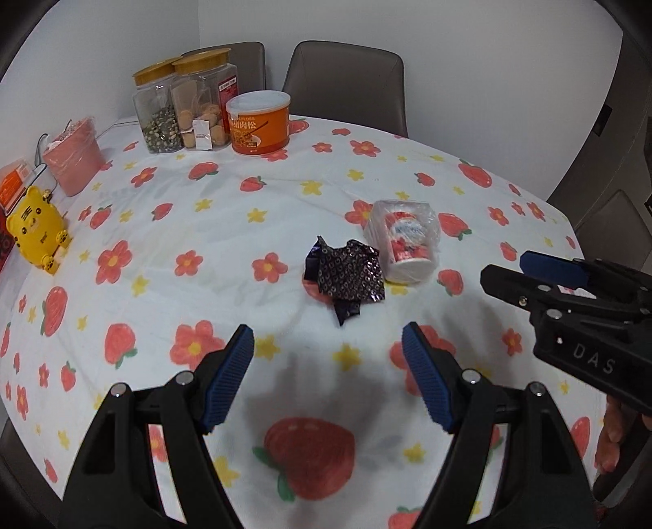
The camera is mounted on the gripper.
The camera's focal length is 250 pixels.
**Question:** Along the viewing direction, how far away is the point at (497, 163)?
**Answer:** It's roughly 33.8 inches from the lens.

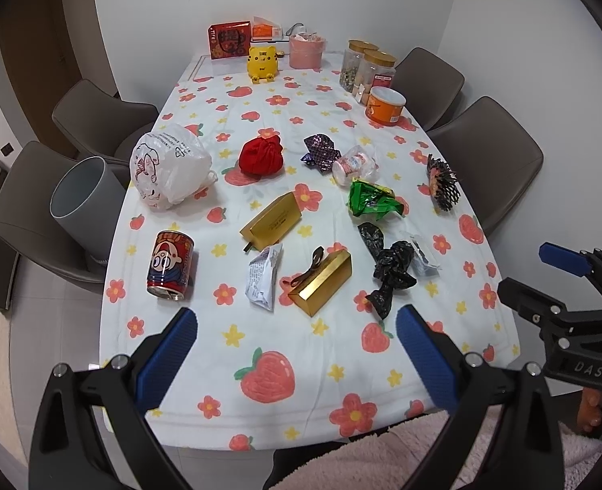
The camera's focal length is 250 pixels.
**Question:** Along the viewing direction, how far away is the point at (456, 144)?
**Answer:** It's roughly 34.5 inches from the lens.

